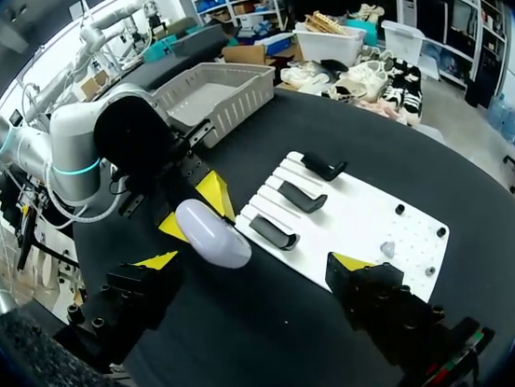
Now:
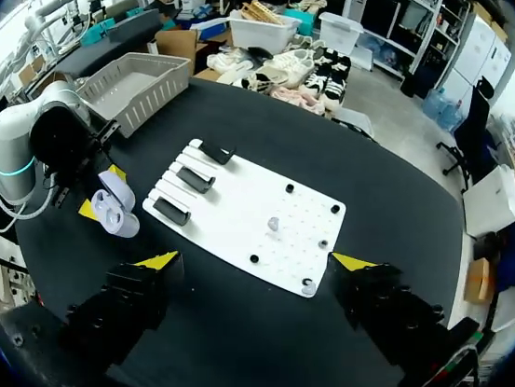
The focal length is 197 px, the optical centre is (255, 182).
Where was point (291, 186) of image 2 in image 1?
[401, 207]
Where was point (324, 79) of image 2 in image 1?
[401, 91]
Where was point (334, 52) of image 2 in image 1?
[404, 62]
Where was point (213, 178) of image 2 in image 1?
[324, 196]
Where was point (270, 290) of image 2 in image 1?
hidden
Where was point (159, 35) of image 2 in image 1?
[226, 51]
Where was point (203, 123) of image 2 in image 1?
[296, 135]
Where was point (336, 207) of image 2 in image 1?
[442, 230]
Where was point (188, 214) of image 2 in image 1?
[295, 236]
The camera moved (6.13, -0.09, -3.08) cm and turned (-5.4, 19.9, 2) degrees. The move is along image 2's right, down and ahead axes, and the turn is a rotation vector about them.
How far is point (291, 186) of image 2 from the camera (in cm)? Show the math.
Match in image 1: (401, 207)
Lens distortion: too large to triangulate
Depth by eye ≈ 30.3 cm
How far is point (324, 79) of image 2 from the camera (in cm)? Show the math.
Match in image 1: (401, 91)
Lens distortion: too large to triangulate
Depth by eye ≈ 77.7 cm
